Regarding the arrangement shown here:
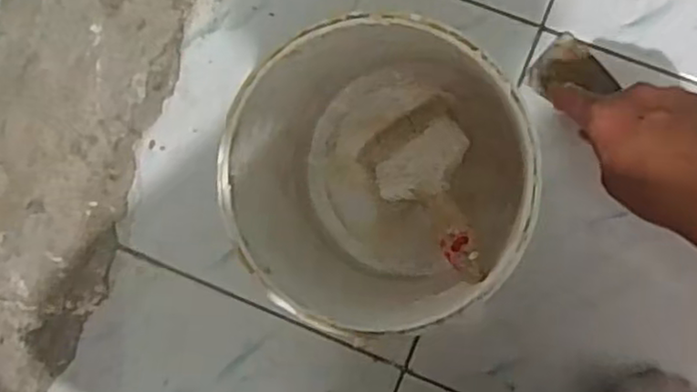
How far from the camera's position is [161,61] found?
592mm

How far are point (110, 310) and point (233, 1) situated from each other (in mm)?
293

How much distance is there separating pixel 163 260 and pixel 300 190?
6.11 inches

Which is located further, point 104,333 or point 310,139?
point 104,333

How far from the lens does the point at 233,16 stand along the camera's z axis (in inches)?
22.72

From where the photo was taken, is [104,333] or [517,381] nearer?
[517,381]

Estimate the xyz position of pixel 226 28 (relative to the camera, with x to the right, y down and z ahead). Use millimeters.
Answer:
(-102, -140, 578)

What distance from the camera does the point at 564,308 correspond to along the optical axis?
0.551 m

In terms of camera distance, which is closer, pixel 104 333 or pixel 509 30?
pixel 509 30

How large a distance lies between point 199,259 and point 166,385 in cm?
11.8

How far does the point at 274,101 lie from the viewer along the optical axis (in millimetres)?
444

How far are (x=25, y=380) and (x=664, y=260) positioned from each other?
568 mm

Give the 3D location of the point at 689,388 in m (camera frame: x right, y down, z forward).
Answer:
(0.261, 0.148, 0.509)

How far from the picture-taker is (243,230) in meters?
0.401

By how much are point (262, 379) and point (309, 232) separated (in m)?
0.160

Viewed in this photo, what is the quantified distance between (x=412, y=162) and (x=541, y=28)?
15.1 cm

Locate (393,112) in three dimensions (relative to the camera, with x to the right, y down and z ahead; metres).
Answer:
(0.037, -0.068, 0.558)

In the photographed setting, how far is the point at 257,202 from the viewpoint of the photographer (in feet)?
1.434

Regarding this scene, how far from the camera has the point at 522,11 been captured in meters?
0.531

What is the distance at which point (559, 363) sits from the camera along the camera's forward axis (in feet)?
1.801

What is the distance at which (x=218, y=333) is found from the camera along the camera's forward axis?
609mm
